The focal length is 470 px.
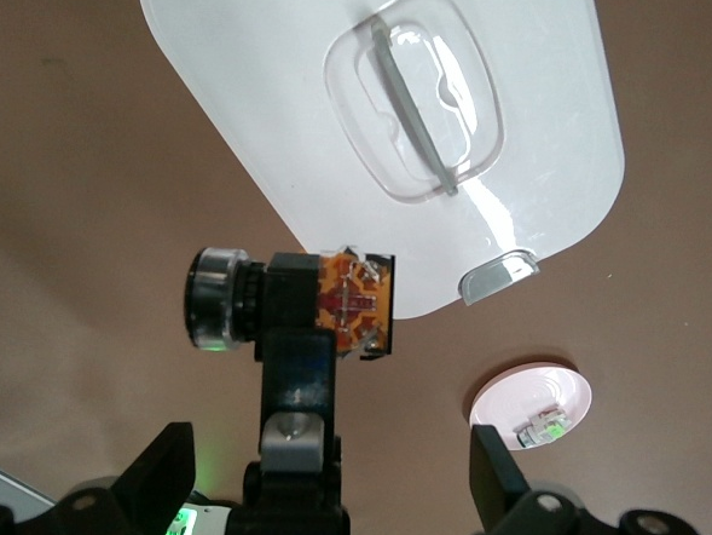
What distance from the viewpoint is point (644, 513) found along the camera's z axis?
0.10m

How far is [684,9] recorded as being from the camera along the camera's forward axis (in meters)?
0.42

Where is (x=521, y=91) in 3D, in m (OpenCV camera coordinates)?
(0.107, -0.113, 0.300)

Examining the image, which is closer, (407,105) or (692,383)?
(407,105)

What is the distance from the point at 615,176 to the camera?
33.6cm

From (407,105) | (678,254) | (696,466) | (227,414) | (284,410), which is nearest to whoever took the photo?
(284,410)

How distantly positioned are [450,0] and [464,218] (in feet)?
0.47

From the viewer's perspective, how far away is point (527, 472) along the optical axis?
81.9 cm

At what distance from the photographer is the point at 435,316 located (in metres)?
0.60

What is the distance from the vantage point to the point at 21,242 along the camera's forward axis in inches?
19.62

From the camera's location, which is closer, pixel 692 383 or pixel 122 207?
pixel 122 207

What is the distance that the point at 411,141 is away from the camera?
313mm

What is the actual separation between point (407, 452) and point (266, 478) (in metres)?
0.64

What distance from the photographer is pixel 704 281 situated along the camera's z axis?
60.6cm

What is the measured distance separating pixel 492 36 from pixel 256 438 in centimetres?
62.5

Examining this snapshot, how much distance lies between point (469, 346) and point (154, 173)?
1.446 ft

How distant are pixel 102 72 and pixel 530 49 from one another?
35.8cm

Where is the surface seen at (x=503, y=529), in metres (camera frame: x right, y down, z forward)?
(0.030, 0.053, 0.094)

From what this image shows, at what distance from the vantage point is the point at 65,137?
44.3 cm

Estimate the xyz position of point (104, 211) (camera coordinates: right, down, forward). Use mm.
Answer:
(-261, -58, 487)

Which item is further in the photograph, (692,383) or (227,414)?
(692,383)

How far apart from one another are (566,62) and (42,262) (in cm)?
53.8

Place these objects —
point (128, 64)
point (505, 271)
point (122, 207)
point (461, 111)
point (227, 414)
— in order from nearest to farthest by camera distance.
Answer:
point (461, 111) → point (505, 271) → point (128, 64) → point (122, 207) → point (227, 414)
